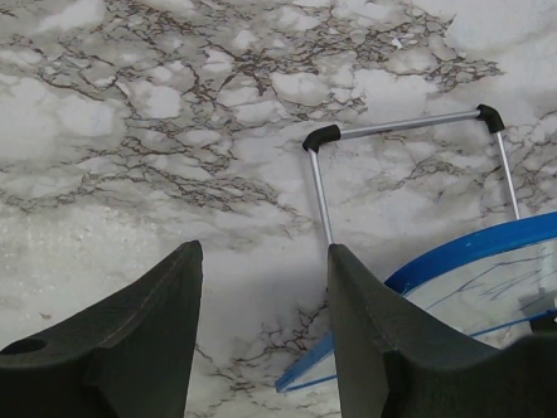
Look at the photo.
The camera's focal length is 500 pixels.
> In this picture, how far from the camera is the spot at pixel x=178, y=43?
~308 millimeters
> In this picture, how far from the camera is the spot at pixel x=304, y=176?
~319 millimeters
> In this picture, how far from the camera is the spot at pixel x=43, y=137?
~282 millimeters
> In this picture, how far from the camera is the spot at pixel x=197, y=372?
~291 millimeters
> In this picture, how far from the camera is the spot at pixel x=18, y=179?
~276 millimeters
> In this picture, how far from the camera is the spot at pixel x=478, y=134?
~357 millimeters
